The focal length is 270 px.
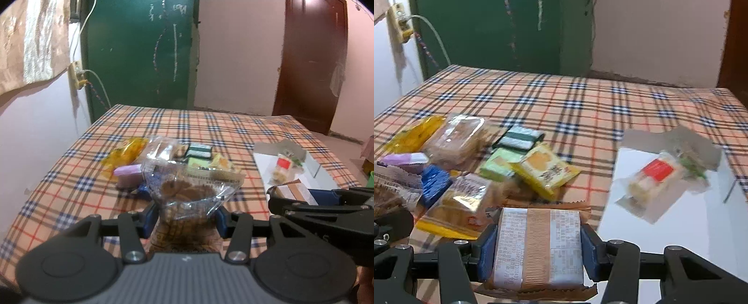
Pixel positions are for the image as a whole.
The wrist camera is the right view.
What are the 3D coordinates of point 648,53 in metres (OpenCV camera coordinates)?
(0.554, -0.613, 1.532)

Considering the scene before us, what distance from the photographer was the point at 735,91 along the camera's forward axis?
1.49 metres

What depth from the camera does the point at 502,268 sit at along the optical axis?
0.360ft

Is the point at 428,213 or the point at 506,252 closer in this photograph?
the point at 506,252

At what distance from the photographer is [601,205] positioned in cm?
31.5

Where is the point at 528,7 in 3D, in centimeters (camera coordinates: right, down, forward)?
(-9.8, -46.8, 77.4)

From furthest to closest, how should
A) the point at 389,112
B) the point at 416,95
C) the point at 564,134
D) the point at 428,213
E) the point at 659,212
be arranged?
the point at 416,95, the point at 389,112, the point at 564,134, the point at 659,212, the point at 428,213

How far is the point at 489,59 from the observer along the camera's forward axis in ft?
2.96

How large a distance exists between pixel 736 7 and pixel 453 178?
1771 mm

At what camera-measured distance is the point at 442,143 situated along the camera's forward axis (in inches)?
13.65

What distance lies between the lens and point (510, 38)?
2.761ft

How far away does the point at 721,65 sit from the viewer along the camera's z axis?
4.710 feet

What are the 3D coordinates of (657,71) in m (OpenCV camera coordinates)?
(0.624, -0.514, 1.586)

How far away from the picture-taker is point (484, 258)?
9.4cm

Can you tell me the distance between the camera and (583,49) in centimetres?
125.4

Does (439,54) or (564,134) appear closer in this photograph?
(564,134)

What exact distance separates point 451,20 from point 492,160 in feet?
2.54

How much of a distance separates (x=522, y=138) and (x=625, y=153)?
158mm

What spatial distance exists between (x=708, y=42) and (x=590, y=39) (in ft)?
2.54

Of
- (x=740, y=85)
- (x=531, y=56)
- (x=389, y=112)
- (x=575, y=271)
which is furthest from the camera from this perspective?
(x=740, y=85)

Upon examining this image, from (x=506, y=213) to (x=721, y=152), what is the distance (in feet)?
1.19

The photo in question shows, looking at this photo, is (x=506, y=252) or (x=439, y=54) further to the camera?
(x=439, y=54)

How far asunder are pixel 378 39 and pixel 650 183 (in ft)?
3.20
